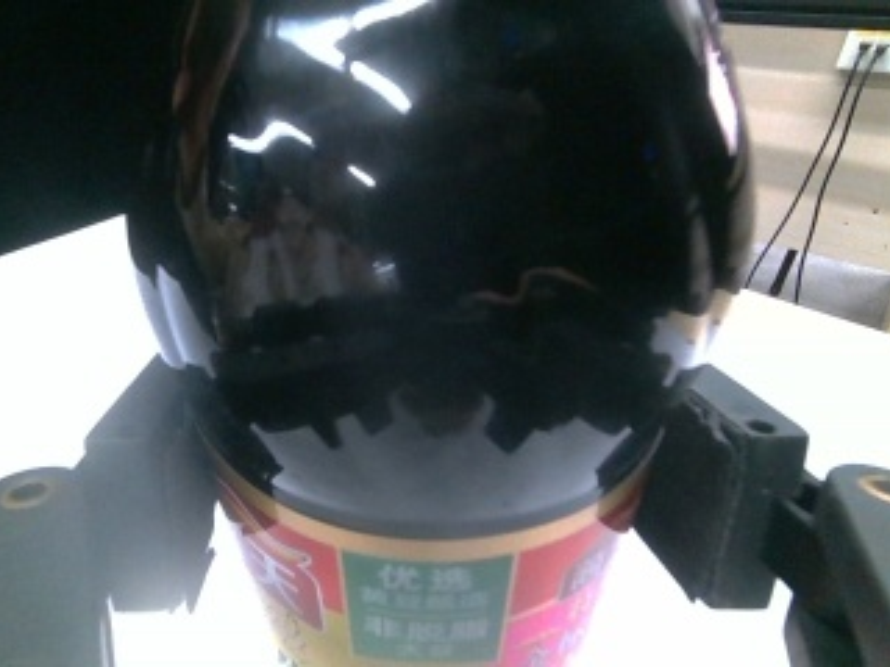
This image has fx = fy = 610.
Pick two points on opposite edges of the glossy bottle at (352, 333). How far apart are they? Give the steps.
Actual size: about 5.6 cm
Opposite edges: (159, 333), (710, 333)
Apparent size = 710 - 159 = 551 px
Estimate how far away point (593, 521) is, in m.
0.068
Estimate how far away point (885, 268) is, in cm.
117.7
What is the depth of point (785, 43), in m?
1.088
